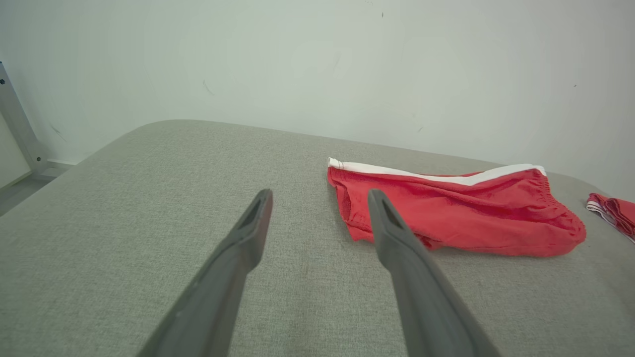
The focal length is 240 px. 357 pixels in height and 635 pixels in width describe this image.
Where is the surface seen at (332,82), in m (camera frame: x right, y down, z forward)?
(0.038, -0.222, 0.592)

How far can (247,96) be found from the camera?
1.992 ft

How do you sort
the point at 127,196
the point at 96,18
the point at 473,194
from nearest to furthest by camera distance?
the point at 127,196
the point at 473,194
the point at 96,18

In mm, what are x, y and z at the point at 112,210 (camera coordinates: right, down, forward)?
(-209, 38, 241)

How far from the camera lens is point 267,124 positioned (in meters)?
0.64

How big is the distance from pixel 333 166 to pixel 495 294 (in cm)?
21.0

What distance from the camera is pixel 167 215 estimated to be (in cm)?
24.3

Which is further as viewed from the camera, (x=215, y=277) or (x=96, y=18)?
(x=96, y=18)

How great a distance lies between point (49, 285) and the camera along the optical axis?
176mm

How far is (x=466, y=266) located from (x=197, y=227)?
270 millimetres

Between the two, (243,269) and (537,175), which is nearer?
(243,269)

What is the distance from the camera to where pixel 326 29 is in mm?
534

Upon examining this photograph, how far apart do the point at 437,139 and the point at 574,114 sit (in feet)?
1.27

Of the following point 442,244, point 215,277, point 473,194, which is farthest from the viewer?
point 473,194

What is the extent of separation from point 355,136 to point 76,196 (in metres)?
0.57

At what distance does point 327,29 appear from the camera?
1.754ft

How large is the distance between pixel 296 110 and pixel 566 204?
570 mm

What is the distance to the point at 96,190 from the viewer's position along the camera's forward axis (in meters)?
0.27

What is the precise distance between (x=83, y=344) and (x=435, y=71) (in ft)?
2.35

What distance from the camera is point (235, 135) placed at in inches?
16.39

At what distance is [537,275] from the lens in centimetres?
24.5

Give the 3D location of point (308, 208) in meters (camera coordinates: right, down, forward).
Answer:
(-0.009, 0.041, 0.271)

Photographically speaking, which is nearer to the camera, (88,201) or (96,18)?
(88,201)
